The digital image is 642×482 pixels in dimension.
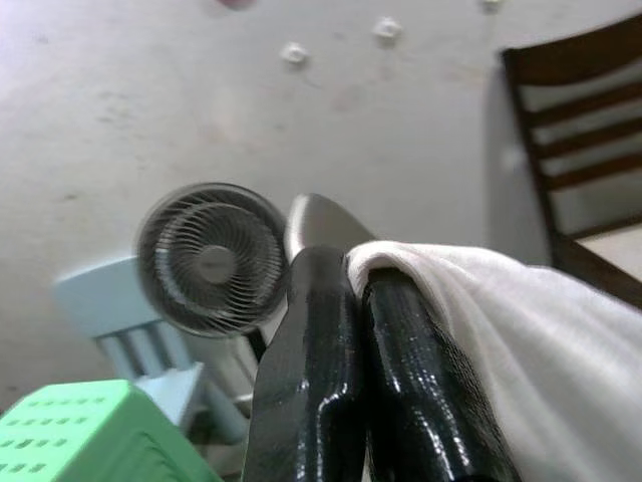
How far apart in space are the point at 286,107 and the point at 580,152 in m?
0.658

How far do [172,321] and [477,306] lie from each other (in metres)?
0.788

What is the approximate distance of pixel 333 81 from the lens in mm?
913

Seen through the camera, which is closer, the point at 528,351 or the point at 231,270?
the point at 528,351

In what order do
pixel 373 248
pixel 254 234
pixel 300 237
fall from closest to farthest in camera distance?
1. pixel 373 248
2. pixel 300 237
3. pixel 254 234

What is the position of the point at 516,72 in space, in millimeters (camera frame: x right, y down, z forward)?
(409, -366, 865)

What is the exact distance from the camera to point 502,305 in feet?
0.291

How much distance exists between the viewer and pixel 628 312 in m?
0.103

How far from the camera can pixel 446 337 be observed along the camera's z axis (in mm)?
68

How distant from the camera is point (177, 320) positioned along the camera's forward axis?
2.596 feet

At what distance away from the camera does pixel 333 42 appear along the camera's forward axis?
88.7 centimetres

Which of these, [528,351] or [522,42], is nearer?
[528,351]

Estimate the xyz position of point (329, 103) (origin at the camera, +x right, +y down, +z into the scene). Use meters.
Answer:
(0.011, -0.320, 0.930)

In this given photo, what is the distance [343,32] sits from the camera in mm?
880

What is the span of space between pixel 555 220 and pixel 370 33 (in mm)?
580

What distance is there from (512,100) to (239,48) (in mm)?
616

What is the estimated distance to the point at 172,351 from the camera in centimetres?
119.6

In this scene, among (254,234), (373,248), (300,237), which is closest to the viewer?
(373,248)

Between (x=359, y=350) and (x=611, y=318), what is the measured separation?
0.075m

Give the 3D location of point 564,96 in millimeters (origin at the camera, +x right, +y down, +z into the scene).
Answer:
(519, -320, 878)

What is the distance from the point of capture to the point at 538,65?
0.852 m

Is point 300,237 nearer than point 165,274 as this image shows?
Yes
